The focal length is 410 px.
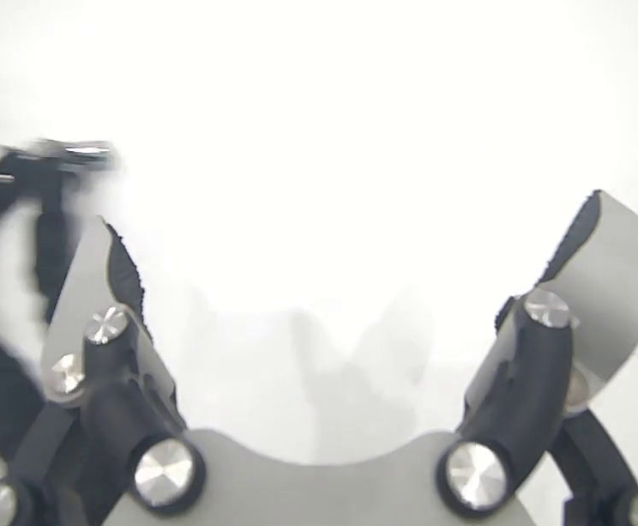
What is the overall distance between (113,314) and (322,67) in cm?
26.8

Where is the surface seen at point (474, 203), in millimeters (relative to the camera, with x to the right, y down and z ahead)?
(96, -36, 250)

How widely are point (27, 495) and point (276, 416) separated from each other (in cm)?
15.0

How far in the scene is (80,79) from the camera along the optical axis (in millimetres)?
308

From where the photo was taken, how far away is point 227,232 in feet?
0.830

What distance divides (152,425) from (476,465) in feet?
0.161

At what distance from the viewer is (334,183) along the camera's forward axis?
261mm

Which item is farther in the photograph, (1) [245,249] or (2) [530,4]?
(2) [530,4]

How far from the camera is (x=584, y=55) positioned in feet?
0.946

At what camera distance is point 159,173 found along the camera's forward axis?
10.71 inches

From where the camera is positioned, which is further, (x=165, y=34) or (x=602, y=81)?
(x=165, y=34)

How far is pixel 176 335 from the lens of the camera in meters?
0.234

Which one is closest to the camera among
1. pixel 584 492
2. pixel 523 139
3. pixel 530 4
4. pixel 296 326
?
pixel 584 492

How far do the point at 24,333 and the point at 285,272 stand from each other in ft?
0.499

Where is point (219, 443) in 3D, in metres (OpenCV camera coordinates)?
(-0.015, 0.027, 0.067)

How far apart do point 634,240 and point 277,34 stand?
1.012ft

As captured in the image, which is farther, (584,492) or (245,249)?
(245,249)

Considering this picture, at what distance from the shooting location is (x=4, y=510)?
0.071 meters

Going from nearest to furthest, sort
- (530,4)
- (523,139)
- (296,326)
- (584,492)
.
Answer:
(584,492)
(296,326)
(523,139)
(530,4)

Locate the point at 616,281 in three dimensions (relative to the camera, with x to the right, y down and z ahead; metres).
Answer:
(0.061, 0.004, 0.083)

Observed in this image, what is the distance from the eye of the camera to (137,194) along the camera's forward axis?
10.54 inches

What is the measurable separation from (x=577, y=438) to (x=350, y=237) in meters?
0.176

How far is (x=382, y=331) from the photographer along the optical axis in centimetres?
22.7
